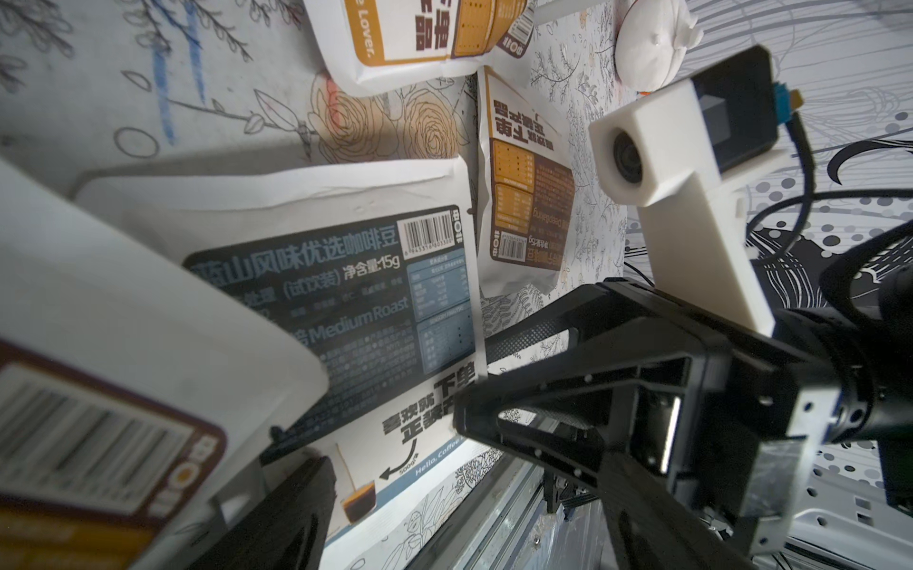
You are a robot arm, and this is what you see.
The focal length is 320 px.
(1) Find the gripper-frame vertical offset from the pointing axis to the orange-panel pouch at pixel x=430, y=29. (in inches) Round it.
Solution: up: 4 in
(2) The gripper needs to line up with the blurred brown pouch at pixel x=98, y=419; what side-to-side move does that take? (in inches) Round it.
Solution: left: 2 in
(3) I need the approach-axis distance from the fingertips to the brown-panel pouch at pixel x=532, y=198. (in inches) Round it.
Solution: 4 in
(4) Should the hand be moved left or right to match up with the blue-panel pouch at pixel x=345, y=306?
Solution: left
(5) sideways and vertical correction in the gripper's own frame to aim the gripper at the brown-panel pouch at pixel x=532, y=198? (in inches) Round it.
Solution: right: 1 in and up: 2 in
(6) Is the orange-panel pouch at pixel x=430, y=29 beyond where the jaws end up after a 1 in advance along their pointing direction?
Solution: yes
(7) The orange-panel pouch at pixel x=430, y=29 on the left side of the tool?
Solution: yes
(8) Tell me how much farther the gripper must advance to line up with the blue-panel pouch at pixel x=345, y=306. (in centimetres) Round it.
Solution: 2 cm
